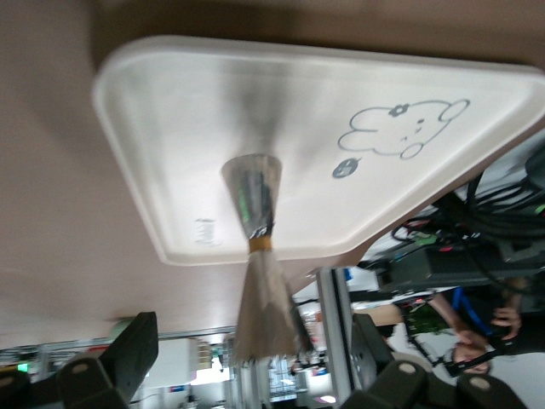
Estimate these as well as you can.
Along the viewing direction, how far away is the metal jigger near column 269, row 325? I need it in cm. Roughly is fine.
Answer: 15 cm.
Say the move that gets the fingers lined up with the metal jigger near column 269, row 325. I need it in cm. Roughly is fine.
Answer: 1 cm right, 1 cm up.
